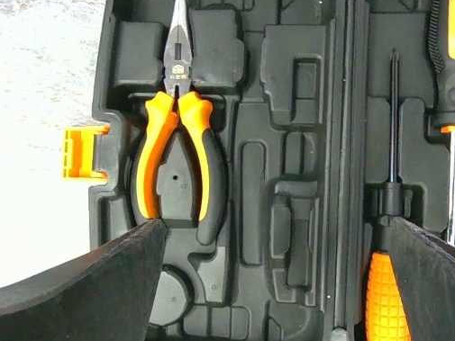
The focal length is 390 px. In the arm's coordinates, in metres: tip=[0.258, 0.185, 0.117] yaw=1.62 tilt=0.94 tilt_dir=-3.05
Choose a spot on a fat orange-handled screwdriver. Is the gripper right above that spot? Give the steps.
Fat orange-handled screwdriver: at (388, 338)
Spot straight below the gripper: (285, 219)
Error right in the picture ~ 0.058 m
Error up in the picture ~ -0.067 m
Picture right, in the arm's axes = (cos(yaw), sin(yaw)) = (cos(1.62), sin(1.62)) = (-0.049, 0.999)
Picture up, in the arm's axes = (-sin(yaw), cos(yaw)) = (-0.999, -0.049)
Move = error right * picture right + error up * picture up = 0.058 * (-0.049, 0.999) + (-0.067) * (-0.999, -0.049) = (0.064, 0.061) m
Goal = tip + move = (0.258, 0.185) + (0.064, 0.061) = (0.322, 0.246) m
Distance to move = sqrt(0.064**2 + 0.061**2) = 0.088 m
Lined up (within 0.02 m)? 0.088 >= 0.02, so no
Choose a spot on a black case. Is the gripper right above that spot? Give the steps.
Black case: at (295, 38)
Spot straight below the gripper: (285, 219)
Error right in the picture ~ 0.006 m
Error up in the picture ~ 0.108 m
Picture right, in the arm's axes = (cos(yaw), sin(yaw)) = (cos(1.62), sin(1.62)) = (-0.049, 0.999)
Picture up, in the arm's axes = (-sin(yaw), cos(yaw)) = (-0.999, -0.049)
Move = error right * picture right + error up * picture up = 0.006 * (-0.049, 0.999) + 0.108 * (-0.999, -0.049) = (-0.108, 0.001) m
Goal = tip + move = (0.258, 0.185) + (-0.108, 0.001) = (0.150, 0.186) m
Distance to move = sqrt((-0.108)**2 + 0.001**2) = 0.108 m
Lined up (within 0.02 m)? 0.108 >= 0.02, so no
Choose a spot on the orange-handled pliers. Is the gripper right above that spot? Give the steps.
Orange-handled pliers: at (195, 107)
Spot straight below the gripper: (285, 219)
Error right in the picture ~ -0.054 m
Error up in the picture ~ 0.066 m
Picture right, in the arm's axes = (cos(yaw), sin(yaw)) = (cos(1.62), sin(1.62)) = (-0.049, 0.999)
Picture up, in the arm's axes = (-sin(yaw), cos(yaw)) = (-0.999, -0.049)
Move = error right * picture right + error up * picture up = -0.054 * (-0.049, 0.999) + 0.066 * (-0.999, -0.049) = (-0.063, -0.057) m
Goal = tip + move = (0.258, 0.185) + (-0.063, -0.057) = (0.195, 0.128) m
Distance to move = sqrt((-0.063)**2 + (-0.057)**2) = 0.085 m
Lined up (within 0.02 m)? 0.085 >= 0.02, so no
